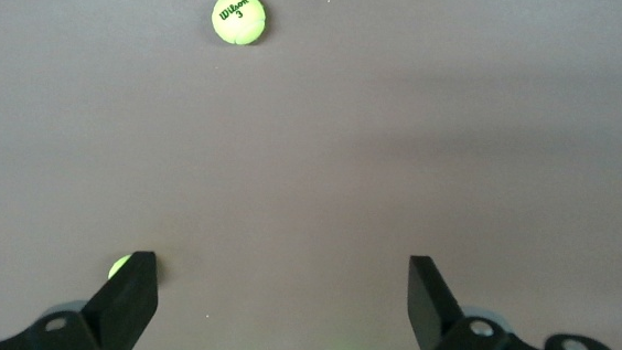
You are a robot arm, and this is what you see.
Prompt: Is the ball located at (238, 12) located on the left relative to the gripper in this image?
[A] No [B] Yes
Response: B

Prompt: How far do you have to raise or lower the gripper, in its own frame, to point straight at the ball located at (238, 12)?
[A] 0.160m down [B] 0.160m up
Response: B

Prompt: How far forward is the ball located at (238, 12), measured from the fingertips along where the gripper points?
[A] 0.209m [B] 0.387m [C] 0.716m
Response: B

